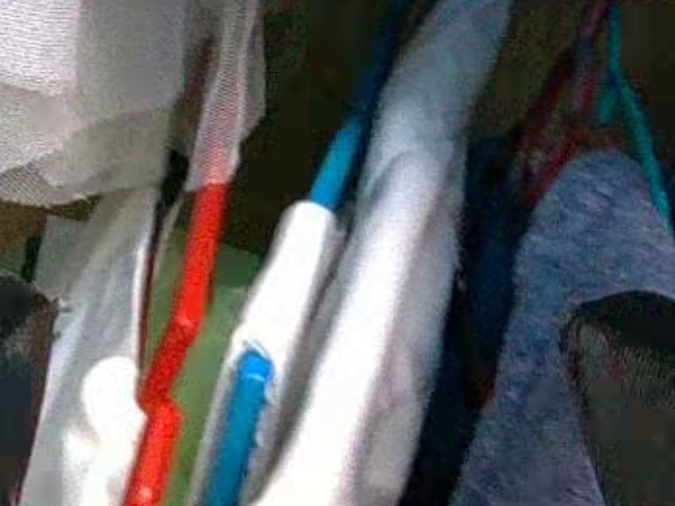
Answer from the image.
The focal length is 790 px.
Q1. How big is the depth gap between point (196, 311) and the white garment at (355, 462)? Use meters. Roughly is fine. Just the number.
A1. 0.02

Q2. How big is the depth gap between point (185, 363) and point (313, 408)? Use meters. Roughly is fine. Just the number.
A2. 0.02

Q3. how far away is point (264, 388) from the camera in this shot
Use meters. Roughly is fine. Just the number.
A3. 0.14

